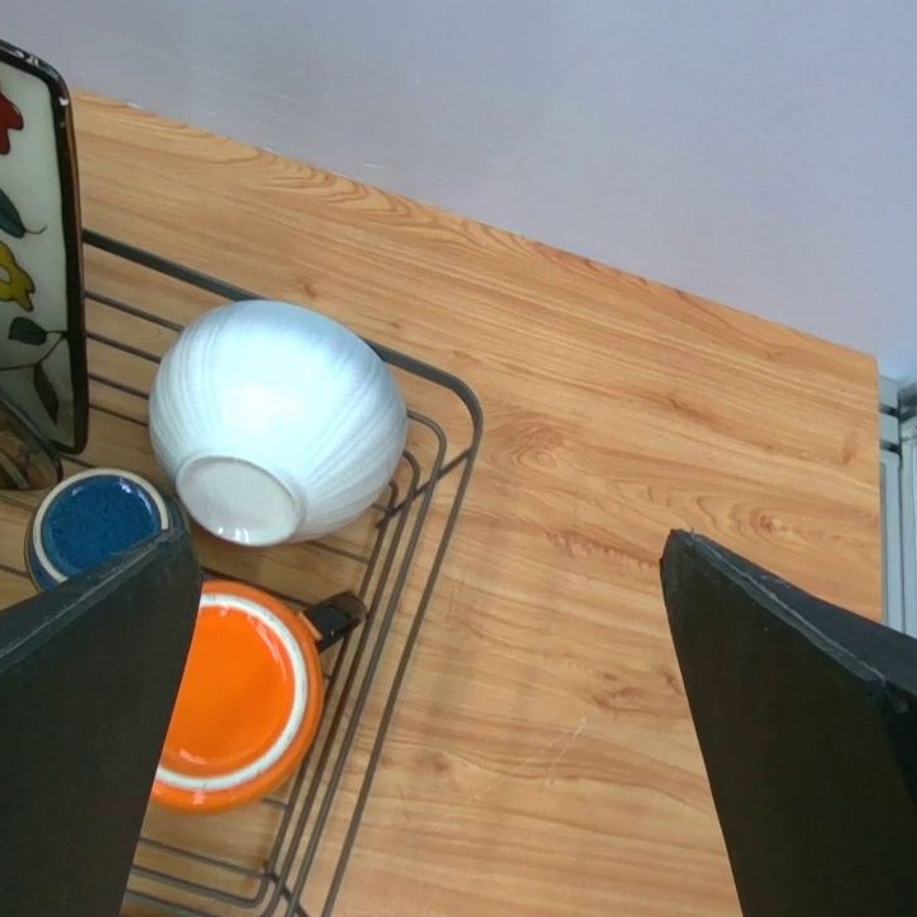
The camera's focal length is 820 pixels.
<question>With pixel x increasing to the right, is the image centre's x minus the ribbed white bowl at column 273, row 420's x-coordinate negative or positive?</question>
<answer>positive</answer>
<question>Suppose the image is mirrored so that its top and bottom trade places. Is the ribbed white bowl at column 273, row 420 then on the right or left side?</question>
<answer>left</answer>
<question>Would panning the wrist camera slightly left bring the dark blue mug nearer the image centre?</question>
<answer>yes</answer>
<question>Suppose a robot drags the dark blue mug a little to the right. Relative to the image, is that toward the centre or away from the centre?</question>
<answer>toward the centre</answer>
